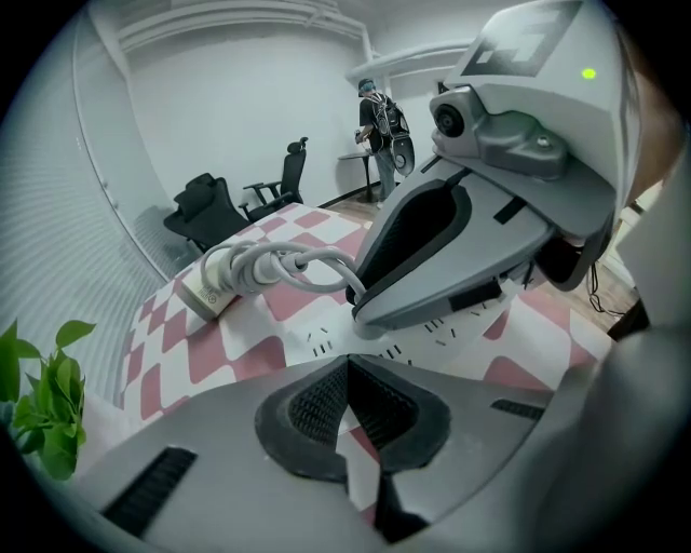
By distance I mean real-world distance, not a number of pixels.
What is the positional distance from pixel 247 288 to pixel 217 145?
7.045 ft

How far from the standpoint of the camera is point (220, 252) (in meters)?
0.181

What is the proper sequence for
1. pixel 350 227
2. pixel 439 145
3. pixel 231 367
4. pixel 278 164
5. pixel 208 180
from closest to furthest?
pixel 439 145
pixel 231 367
pixel 350 227
pixel 208 180
pixel 278 164

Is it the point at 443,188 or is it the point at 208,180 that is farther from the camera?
the point at 208,180

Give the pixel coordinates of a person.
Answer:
(374, 124)

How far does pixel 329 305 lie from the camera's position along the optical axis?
0.183 metres

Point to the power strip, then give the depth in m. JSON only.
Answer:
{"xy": [432, 336], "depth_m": 0.109}

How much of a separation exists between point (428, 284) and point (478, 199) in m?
0.059

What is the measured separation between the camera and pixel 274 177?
1.792 metres

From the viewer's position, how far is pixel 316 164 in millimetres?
2073

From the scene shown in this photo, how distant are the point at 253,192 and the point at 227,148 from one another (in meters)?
0.603

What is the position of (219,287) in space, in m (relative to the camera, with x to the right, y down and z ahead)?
(-0.159, 0.016, 0.176)

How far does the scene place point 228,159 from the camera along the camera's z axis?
4.352ft

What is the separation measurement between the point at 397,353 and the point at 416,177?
13.6 centimetres

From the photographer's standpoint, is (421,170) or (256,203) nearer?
(421,170)

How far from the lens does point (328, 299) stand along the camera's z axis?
0.622 ft

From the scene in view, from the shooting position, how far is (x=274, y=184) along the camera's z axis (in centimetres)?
131.9

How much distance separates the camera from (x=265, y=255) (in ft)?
0.397

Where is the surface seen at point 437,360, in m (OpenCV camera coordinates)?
(0.066, 0.060, 0.097)
